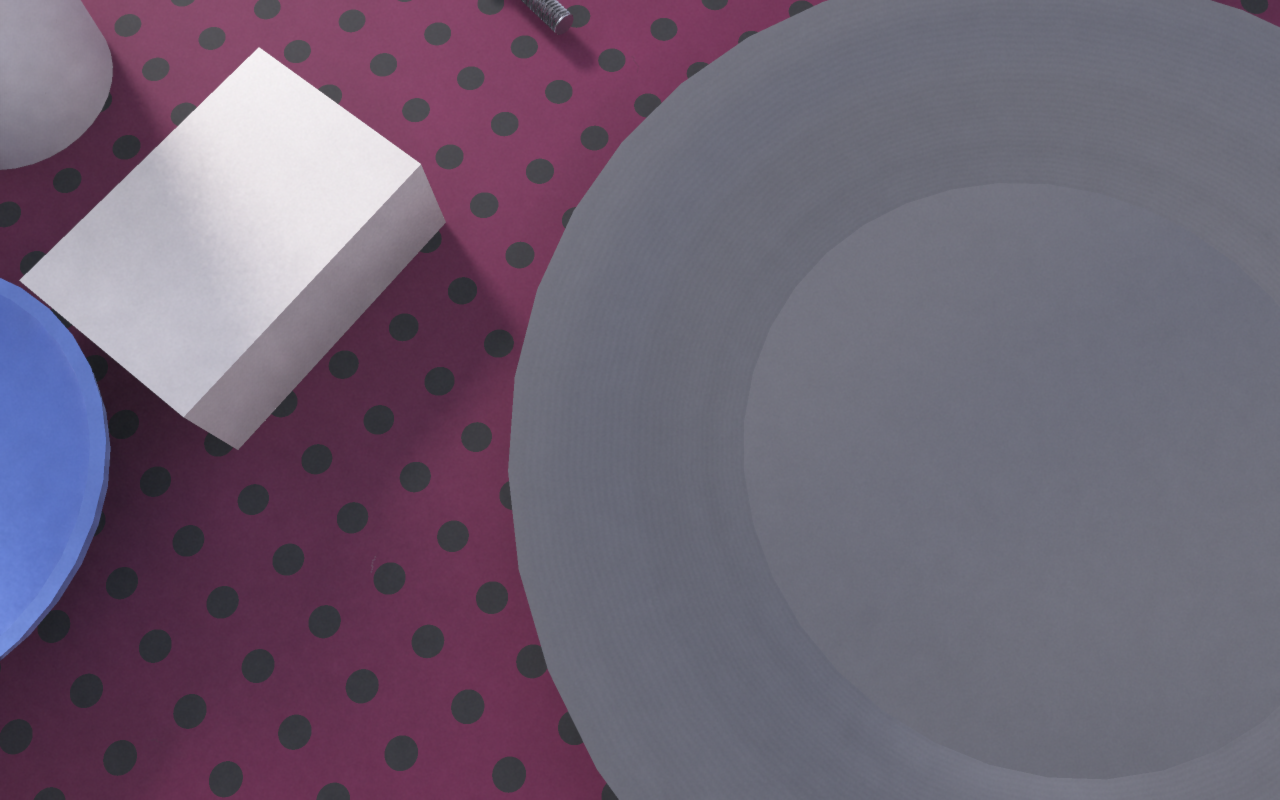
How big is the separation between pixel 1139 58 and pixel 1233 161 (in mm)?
31

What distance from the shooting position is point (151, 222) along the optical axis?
7.89 inches

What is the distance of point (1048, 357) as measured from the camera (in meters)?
0.213

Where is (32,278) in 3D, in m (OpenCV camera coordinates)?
(-0.121, -0.024, 0.197)

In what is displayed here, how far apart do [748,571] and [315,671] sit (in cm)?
9.0

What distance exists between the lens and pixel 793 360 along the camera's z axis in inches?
8.41

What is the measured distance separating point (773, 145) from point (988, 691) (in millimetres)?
123

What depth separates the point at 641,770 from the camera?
17.8cm

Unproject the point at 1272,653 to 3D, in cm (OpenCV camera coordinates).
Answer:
(12.5, 5.0, 19.5)

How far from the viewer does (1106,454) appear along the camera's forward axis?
20.7 centimetres

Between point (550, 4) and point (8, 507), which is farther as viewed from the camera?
point (550, 4)

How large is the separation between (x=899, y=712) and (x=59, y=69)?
225 mm

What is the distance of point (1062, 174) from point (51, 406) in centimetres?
22.7

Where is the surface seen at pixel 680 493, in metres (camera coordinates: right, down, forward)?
(0.008, 0.019, 0.200)

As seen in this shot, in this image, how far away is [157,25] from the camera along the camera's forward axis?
24.5 centimetres

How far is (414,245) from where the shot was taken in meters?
0.223

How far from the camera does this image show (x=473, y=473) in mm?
211

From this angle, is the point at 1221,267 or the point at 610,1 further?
the point at 610,1

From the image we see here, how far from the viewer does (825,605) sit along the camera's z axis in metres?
0.199

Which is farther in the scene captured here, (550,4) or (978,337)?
(550,4)

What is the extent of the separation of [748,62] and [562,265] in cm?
6.4
